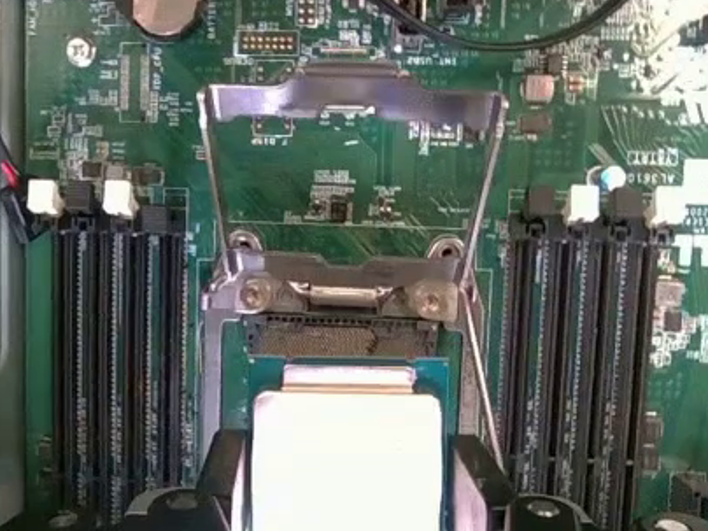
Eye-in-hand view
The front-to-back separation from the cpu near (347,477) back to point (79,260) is 5 cm.
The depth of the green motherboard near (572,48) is 19 cm.
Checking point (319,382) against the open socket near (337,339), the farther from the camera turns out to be the open socket near (337,339).
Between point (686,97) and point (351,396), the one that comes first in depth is point (351,396).
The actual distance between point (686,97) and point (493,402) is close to 9 cm.
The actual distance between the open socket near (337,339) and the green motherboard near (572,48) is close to 10 cm.
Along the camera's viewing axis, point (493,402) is 19 cm out.
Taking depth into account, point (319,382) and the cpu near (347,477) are 2 cm apart.
